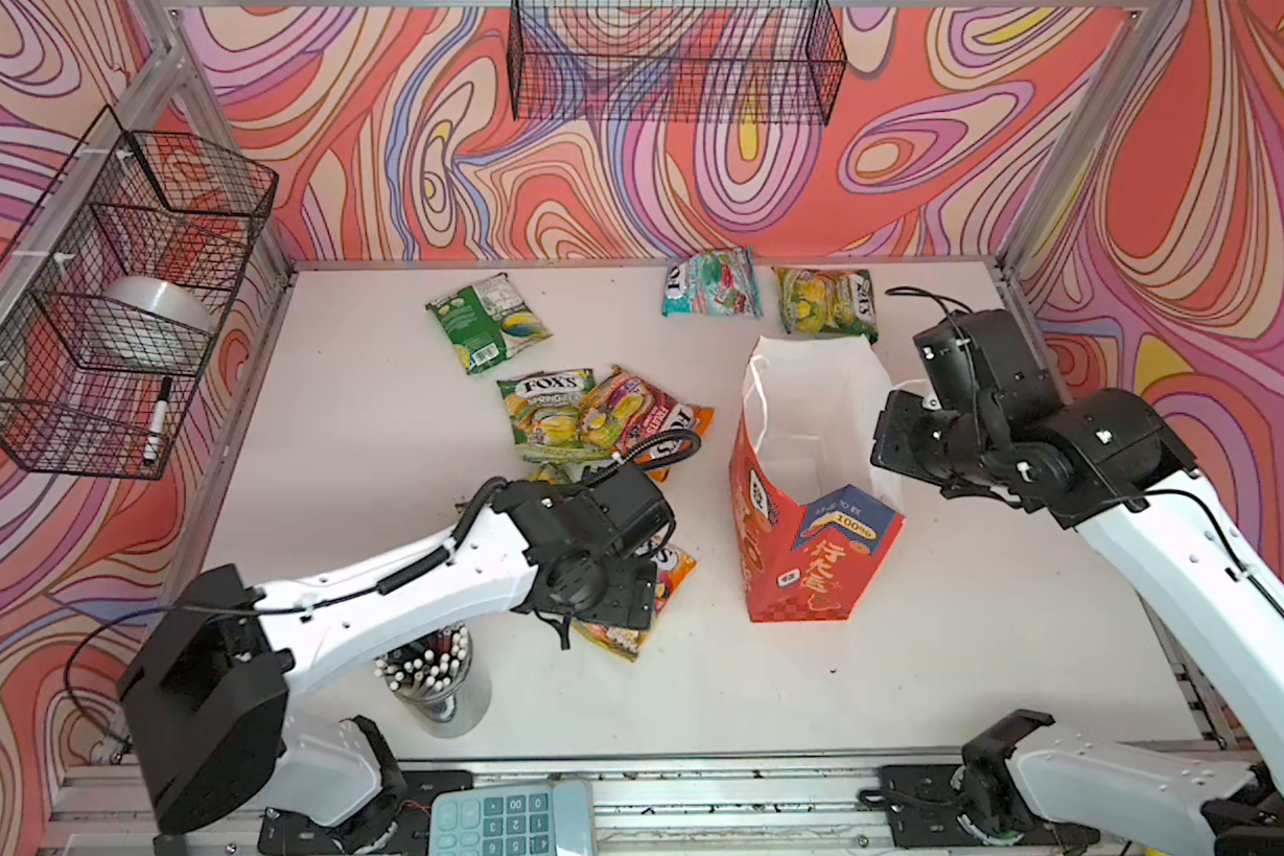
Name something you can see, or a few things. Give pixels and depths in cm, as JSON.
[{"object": "dark green snack bag", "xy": [485, 321], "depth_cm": 113.3}, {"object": "white tape roll", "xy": [163, 299], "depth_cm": 75.1}, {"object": "teal mint snack bag", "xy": [706, 284], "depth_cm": 116.9}]
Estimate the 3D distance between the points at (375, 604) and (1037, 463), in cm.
41.5
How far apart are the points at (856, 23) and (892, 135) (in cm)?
18.6
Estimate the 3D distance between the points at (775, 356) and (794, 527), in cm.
17.8
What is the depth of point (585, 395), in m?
1.039
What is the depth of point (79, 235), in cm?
75.4
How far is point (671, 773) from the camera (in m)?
0.781
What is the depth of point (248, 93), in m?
1.033
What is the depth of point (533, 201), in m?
1.192
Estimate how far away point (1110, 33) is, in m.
0.993
